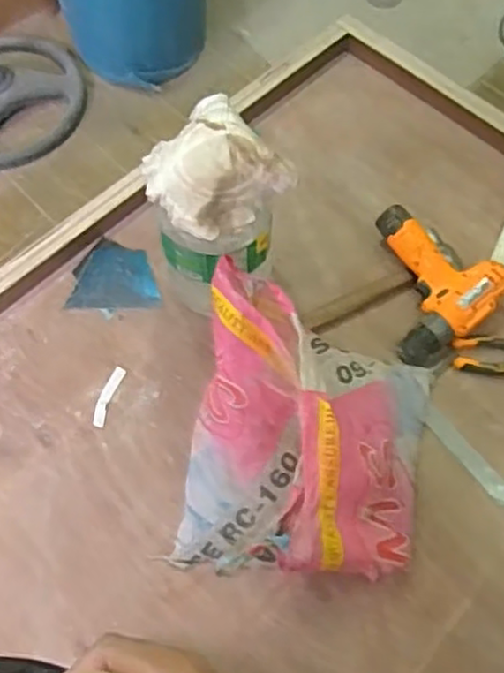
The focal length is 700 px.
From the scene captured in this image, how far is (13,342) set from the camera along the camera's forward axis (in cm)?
97.2

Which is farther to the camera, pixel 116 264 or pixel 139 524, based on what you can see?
pixel 116 264

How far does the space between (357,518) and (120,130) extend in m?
1.05

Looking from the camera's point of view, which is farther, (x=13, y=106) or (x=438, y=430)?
(x=13, y=106)

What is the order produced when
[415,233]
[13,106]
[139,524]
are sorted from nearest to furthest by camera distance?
[139,524], [415,233], [13,106]

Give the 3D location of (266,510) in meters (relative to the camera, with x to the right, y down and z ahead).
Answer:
(0.015, 0.194, 0.822)

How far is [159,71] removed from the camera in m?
1.53

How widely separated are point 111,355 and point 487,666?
0.58 m

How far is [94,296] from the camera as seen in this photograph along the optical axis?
1.00m

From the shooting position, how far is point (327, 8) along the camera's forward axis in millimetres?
1684

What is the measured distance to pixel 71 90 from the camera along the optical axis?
155.4 centimetres

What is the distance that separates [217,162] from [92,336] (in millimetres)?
361

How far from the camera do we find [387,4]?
64.69 inches

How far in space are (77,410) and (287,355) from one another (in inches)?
12.23

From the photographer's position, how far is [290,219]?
1071 millimetres

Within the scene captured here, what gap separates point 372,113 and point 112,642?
0.94 m

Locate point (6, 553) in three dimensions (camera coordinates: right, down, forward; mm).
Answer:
(-293, 255, 859)

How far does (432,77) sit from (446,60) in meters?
0.57

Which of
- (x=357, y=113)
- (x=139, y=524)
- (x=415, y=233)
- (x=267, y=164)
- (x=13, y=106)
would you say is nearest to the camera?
(x=267, y=164)

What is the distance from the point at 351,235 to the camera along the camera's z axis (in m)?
1.05

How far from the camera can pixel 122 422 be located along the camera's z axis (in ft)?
3.08

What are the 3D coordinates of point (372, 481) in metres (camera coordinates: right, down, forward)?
(0.134, 0.159, 0.808)

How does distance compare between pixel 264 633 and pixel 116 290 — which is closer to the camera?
pixel 264 633
